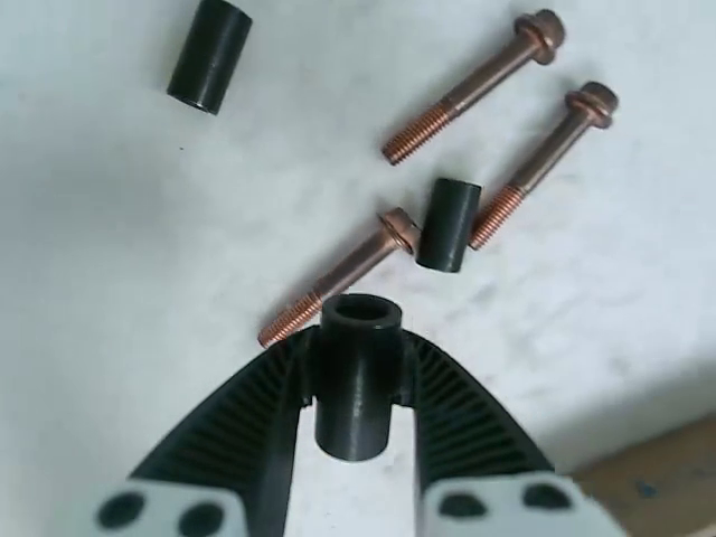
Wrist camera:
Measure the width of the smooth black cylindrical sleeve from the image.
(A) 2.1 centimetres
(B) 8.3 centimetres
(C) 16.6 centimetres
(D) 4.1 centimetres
(A) 2.1 centimetres
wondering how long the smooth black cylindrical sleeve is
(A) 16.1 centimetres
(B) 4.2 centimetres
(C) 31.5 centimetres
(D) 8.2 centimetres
(B) 4.2 centimetres
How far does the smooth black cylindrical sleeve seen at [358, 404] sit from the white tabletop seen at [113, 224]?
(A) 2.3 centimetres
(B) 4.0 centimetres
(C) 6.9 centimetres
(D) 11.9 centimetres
(D) 11.9 centimetres
